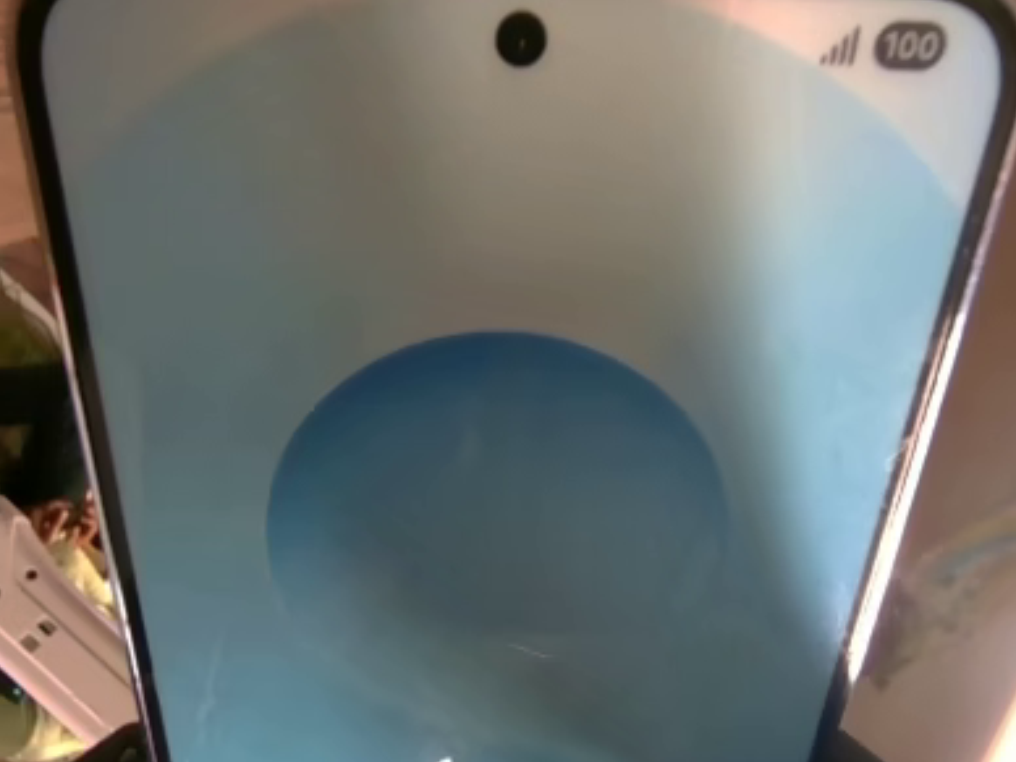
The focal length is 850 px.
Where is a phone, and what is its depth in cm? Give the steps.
Position in the image: (514, 255)
Edge pixels: (92, 463), (920, 463)
Apparent size = 920 − 92 = 828 px
True size ≈ 7.1 cm
Depth = focal length × true size ÷ apparent size = 850 × 7.1 ÷ 828 = 7.3 cm
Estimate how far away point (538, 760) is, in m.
0.088
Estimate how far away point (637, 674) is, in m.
0.082
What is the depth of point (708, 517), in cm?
7.5
